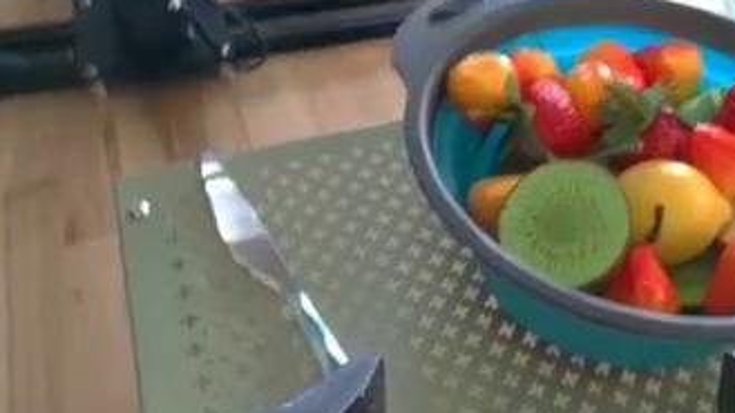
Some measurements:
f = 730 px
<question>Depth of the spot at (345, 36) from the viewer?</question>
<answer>about 71.6 centimeters</answer>
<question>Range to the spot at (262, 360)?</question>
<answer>about 30.5 centimeters</answer>
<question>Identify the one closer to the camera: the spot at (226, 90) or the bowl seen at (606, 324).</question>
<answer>the bowl seen at (606, 324)</answer>
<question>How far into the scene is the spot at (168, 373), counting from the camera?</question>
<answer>about 30.5 centimeters</answer>
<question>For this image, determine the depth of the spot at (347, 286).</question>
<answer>about 33.0 centimeters</answer>
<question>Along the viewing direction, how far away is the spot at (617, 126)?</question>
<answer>about 29.1 centimeters</answer>
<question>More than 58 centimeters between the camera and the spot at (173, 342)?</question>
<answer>no</answer>
